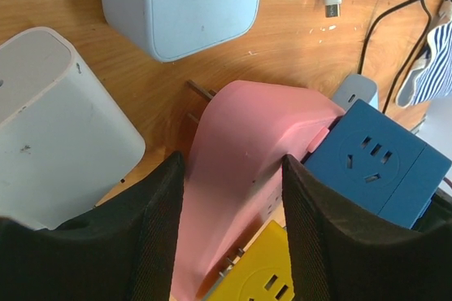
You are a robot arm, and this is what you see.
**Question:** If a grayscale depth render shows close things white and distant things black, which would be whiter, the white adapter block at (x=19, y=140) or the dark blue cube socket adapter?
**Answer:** the white adapter block

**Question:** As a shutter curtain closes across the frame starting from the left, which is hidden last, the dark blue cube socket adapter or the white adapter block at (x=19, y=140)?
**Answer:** the dark blue cube socket adapter

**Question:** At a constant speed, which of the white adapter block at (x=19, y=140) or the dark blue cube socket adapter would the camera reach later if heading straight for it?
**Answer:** the dark blue cube socket adapter

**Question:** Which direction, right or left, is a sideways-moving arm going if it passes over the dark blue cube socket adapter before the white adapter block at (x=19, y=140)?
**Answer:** left

